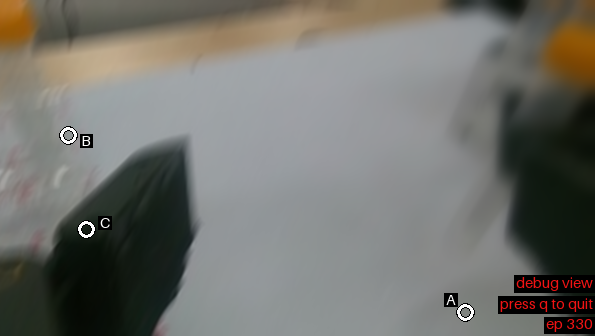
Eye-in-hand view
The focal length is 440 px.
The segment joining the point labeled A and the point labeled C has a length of 21.6 cm.
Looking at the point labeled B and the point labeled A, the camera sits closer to the point labeled B.
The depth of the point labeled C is 6.7 cm.
